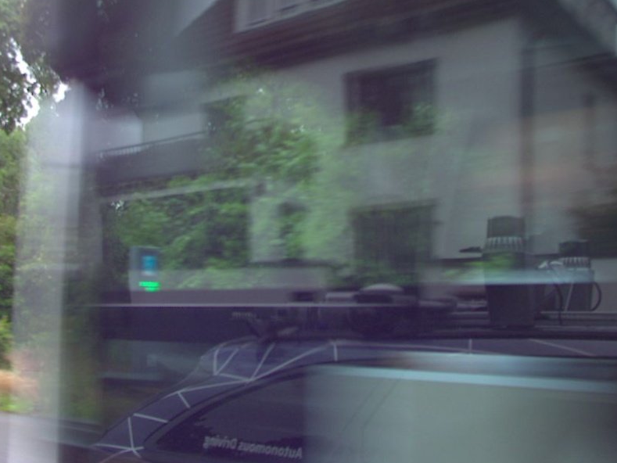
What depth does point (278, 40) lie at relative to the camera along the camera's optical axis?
55.6 inches

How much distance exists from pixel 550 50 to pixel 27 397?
1092cm

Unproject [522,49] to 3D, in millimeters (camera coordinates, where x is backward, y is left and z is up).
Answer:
(-1295, -323, 269)

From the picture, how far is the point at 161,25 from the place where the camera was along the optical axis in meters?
1.28

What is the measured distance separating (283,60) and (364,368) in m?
8.43

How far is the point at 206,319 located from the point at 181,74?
53.8 ft

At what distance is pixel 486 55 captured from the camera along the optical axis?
1.30 metres

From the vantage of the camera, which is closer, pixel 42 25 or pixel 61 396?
pixel 42 25

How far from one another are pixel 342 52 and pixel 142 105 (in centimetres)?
37

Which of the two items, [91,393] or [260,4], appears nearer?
[260,4]

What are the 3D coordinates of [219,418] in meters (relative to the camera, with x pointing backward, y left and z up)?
(-9.10, 1.07, -2.16)

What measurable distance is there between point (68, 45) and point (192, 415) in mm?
8052

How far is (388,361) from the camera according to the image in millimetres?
14227

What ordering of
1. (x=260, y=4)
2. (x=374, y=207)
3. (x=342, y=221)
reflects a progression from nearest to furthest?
1. (x=260, y=4)
2. (x=374, y=207)
3. (x=342, y=221)

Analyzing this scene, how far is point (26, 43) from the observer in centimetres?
135

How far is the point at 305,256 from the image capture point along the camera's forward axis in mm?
16537

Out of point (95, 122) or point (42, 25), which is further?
point (95, 122)

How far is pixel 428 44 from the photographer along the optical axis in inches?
52.1

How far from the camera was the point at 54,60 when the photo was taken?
1545 millimetres

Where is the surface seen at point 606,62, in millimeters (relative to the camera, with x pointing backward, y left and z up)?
(-1184, -407, 224)

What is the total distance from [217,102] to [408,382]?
38.7 ft

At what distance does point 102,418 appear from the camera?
9831 mm

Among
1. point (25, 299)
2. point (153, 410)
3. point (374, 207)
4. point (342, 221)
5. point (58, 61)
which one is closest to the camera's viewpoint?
point (58, 61)
